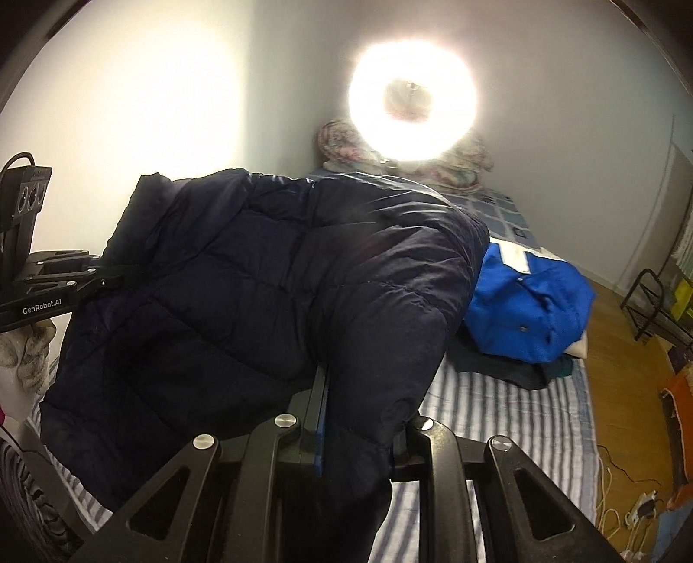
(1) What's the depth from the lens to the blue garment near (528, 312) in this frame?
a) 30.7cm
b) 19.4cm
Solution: a)
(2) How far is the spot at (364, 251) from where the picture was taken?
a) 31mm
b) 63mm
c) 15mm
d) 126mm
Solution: d)
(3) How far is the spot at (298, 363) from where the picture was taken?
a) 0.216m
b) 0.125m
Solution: b)
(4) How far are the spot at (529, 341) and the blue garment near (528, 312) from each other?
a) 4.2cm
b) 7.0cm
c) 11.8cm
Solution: a)
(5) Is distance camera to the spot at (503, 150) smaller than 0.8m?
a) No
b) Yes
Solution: a)
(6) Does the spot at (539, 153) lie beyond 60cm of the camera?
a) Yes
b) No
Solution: a)
